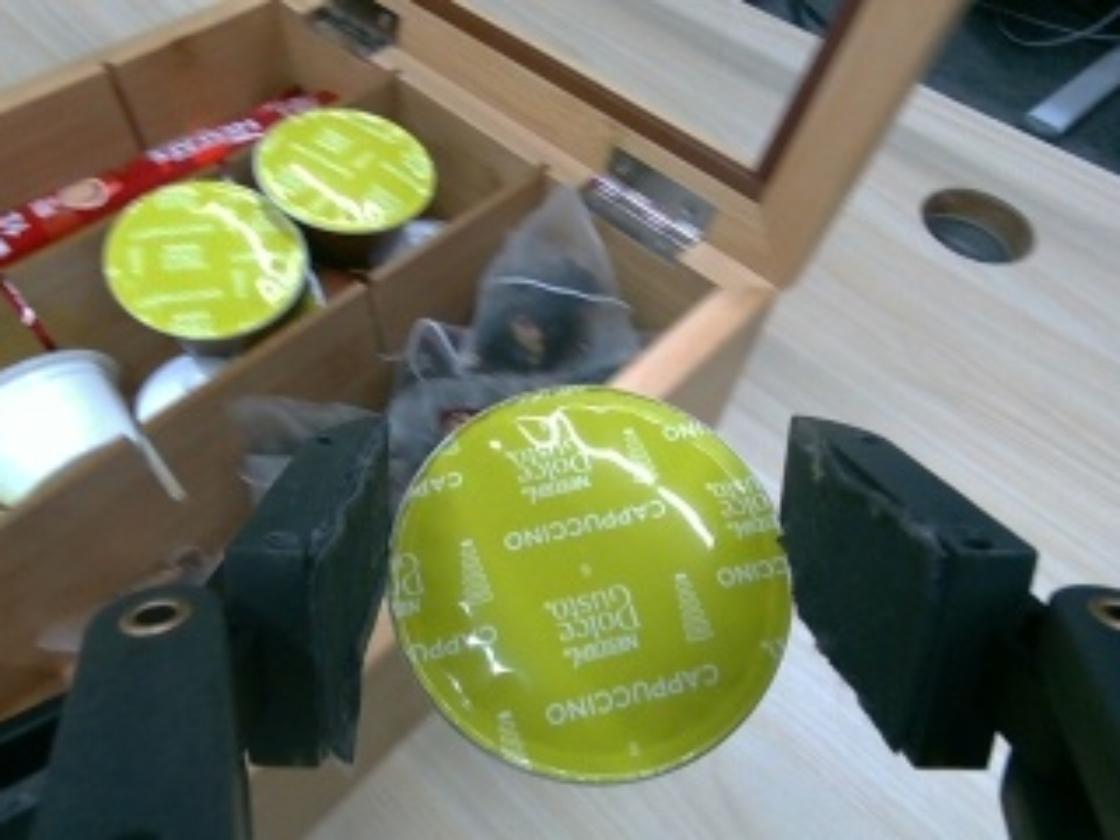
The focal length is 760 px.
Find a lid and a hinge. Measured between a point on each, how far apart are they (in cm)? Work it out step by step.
Lid: at (589, 593), depth ~ 8.0 cm
Hinge: at (638, 201), depth ~ 22.8 cm
Difference in the image plane ~ 8.8 cm
Depth difference = 22.8 - 8.0 = 14.8 cm
Total distance = sqrt(difference in the image plane**2 + depth difference**2) = sqrt(8.8**2 + 14.8**2) = 17.2 cm
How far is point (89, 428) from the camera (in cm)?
20.9
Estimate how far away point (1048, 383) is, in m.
0.291
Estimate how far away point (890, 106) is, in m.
0.181
